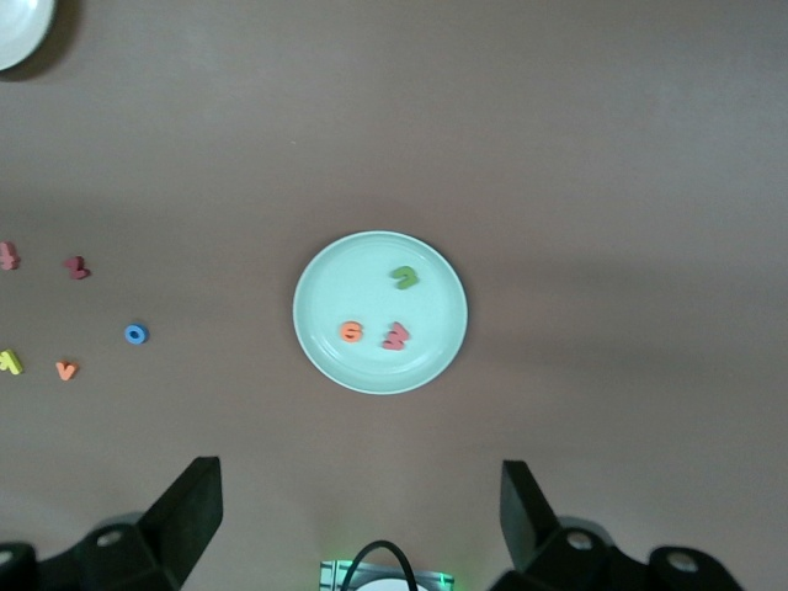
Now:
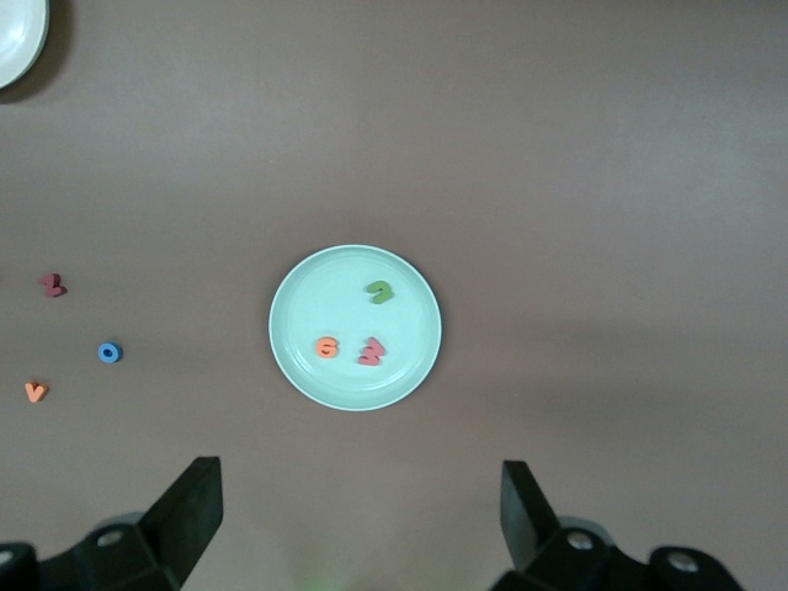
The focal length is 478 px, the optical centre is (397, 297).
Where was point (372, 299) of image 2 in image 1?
[397, 285]
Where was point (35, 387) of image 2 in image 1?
[65, 366]
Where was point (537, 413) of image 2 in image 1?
[560, 397]
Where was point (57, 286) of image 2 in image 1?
[81, 268]
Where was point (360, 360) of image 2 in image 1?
[384, 344]
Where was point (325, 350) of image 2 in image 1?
[349, 334]
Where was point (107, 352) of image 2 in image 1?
[134, 334]
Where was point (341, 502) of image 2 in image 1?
[365, 478]
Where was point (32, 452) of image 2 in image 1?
[67, 427]
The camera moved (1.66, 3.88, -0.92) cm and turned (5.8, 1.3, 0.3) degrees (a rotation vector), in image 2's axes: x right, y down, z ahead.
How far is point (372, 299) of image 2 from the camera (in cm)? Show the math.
Same point in image 1: (397, 285)
Lens distortion: small
Corrected for the turn = (397, 285) rotated by (-5.8, -1.3, -0.3) degrees = (386, 333)
Shift in y = 333 − 299 = 34 px
Pixels from centre = 333 − 297 = 36 px
Depth = (focal length × move down − pixels from centre × move ahead) / shift = (478 × 3.88 − 36 × (-0.92)) / 34 = (1854.64 − (-33.12)) / 34 = 1887.76 / 34 = 55.5 cm
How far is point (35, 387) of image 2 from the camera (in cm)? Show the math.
Same point in image 1: (65, 366)
Lens distortion: small
Corrected for the turn = (65, 366) rotated by (-5.8, -1.3, -0.3) degrees = (42, 420)
Shift in y = 420 − 387 = 33 px
Pixels from centre = 420 − 297 = 123 px
Depth = (focal length × move down − pixels from centre × move ahead) / shift = (478 × 3.88 − 123 × (-0.92)) / 33 = (1854.64 − (-113.16)) / 33 = 1967.8 / 33 = 59.6 cm
